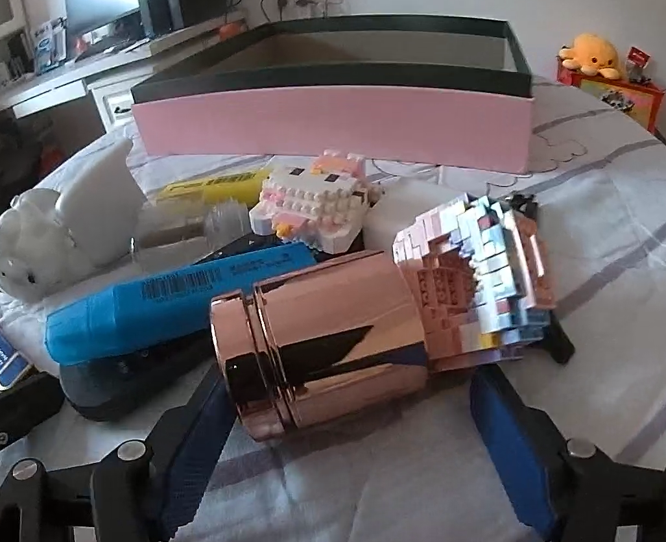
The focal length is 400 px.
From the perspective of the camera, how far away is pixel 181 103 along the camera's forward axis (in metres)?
0.246

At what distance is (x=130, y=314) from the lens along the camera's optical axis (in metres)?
0.116

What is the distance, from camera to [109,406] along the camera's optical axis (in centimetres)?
11.3

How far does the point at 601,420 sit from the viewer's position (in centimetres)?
9.6

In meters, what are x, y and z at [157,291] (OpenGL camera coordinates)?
(-0.058, -0.007, -0.124)

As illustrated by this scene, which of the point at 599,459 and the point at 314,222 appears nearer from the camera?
the point at 599,459

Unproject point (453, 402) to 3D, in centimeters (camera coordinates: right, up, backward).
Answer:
(3.6, -4.0, -11.1)

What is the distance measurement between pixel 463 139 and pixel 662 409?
166 mm

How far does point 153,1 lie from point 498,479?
135.9cm

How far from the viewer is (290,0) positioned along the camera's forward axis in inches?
45.23

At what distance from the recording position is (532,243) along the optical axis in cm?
10.0

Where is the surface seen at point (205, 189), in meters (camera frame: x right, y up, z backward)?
(-0.068, 0.043, -0.203)

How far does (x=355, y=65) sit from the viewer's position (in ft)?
0.646

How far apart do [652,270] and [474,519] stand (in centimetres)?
13.4

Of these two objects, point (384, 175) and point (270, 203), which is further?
point (384, 175)

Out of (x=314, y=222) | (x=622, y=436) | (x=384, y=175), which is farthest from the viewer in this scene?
(x=384, y=175)

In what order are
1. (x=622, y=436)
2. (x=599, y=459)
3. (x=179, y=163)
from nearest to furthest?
(x=599, y=459) < (x=622, y=436) < (x=179, y=163)

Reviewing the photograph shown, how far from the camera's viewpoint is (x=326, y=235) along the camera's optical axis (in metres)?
0.145

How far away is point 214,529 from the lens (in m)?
0.089

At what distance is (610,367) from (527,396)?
0.113 ft

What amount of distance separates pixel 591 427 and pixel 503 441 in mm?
38

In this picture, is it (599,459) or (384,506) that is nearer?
(599,459)
